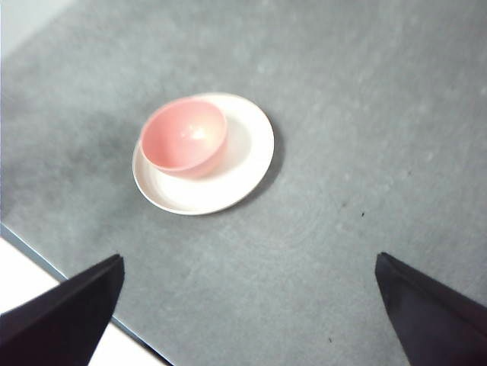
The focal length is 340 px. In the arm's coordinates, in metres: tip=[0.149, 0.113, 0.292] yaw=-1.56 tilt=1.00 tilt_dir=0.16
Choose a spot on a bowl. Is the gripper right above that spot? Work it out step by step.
Bowl: pixel (183, 136)
Going straight down, the gripper lands: below the picture
Offset right in the picture: about -0.149 m
Offset up in the picture: about 0.294 m
Picture right, in the arm's axes = (cos(yaw), sin(yaw)) = (cos(-1.56), sin(-1.56)) = (0.011, -1.000)
Picture up, in the arm's axes = (-sin(yaw), cos(yaw)) = (1.000, 0.011)
Move = offset right * picture right + offset up * picture up = -0.149 * (0.011, -1.000) + 0.294 * (1.000, 0.011) = (0.292, 0.152) m
Target = tip + move = (0.149, 0.113) + (0.292, 0.152) = (0.441, 0.265) m
Distance to move = sqrt(0.292^2 + 0.152^2) = 0.329 m
Lined up (within 0.02 m)? 0.329 >= 0.02, so no
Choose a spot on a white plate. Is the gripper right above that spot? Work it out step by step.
White plate: pixel (214, 192)
Going straight down, the gripper lands: below the picture
Offset right in the picture: about -0.104 m
Offset up in the picture: about 0.205 m
Picture right, in the arm's axes = (cos(yaw), sin(yaw)) = (cos(-1.56), sin(-1.56)) = (0.011, -1.000)
Picture up, in the arm's axes = (-sin(yaw), cos(yaw)) = (1.000, 0.011)
Move = offset right * picture right + offset up * picture up = -0.104 * (0.011, -1.000) + 0.205 * (1.000, 0.011) = (0.204, 0.106) m
Target = tip + move = (0.149, 0.113) + (0.204, 0.106) = (0.353, 0.219) m
Distance to move = sqrt(0.204^2 + 0.106^2) = 0.230 m
Lined up (within 0.02 m)? 0.230 >= 0.02, so no
